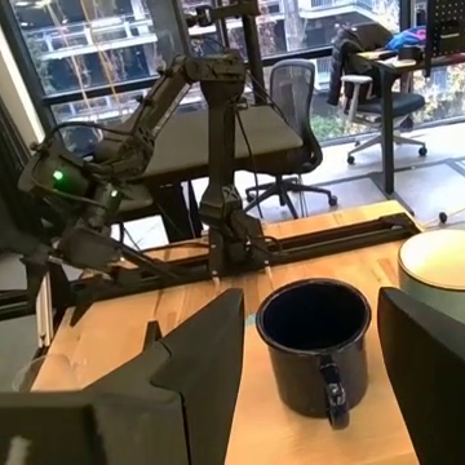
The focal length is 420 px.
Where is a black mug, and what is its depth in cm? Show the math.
Location: (313, 318)
Endpoints: (309, 416), (314, 280)
Size in the image = sqrt((314 - 309)^2 + (416 - 280)^2) = 136 px
Actual size: about 12.5 cm
Distance from the camera = focal length * actual size / size in the image = 420 * 12.5 / 136 = 38.6 cm
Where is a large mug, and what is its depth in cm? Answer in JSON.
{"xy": [456, 264], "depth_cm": 35.7}
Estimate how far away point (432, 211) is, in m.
2.89
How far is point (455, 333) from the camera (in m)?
0.08
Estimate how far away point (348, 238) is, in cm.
92.7
